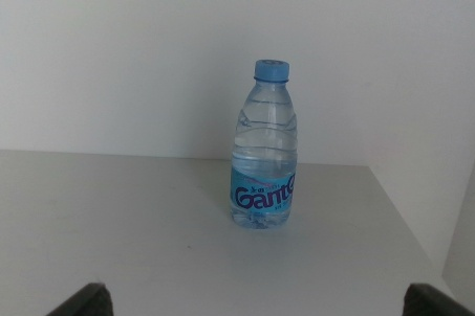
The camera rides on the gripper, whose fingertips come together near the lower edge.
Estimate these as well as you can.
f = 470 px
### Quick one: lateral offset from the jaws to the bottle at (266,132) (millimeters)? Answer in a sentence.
The TCP must translate sideways to align with the bottle at (266,132), by 24mm right.

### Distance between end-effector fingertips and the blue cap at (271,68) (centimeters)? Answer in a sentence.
Distance from the claw tips to the blue cap at (271,68) is estimated at 37.1cm.

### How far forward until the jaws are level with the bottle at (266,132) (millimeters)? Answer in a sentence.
The forward distance from the fingertips along the gripper's pointing direction to the bottle at (266,132) is 358mm.

